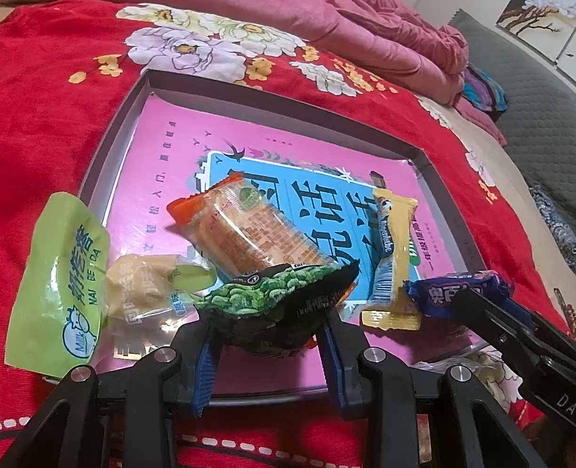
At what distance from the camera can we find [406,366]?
0.074m

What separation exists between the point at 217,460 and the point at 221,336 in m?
0.064

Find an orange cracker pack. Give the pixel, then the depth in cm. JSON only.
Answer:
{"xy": [246, 228], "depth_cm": 14.3}

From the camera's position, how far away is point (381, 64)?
0.609 meters

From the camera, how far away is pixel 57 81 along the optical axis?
169mm

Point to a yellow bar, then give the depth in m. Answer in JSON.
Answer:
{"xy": [392, 246], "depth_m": 0.184}

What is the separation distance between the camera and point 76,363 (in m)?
0.071

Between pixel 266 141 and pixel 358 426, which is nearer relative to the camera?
pixel 358 426

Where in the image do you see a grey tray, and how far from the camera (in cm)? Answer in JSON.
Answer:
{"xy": [110, 167], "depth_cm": 14.4}

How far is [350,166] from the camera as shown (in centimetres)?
26.7

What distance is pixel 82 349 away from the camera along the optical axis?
7.6cm

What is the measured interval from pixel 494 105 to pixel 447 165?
1294 millimetres

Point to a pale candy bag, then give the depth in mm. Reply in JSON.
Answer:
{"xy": [147, 284], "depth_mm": 110}

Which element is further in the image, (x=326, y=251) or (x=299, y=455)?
(x=326, y=251)

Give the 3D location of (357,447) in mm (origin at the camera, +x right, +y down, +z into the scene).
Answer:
(39, 115, 122)

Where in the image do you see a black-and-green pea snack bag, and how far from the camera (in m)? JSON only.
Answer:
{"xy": [279, 303], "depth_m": 0.082}

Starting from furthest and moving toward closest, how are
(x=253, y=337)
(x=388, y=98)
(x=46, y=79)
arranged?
(x=388, y=98)
(x=46, y=79)
(x=253, y=337)

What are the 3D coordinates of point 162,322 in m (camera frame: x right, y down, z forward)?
(-0.053, 0.038, 0.111)

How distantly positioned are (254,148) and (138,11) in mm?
342

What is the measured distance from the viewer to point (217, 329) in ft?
0.310

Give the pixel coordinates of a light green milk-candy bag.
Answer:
(58,279)

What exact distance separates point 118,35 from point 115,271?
31.2 centimetres

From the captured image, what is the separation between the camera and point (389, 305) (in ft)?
0.544
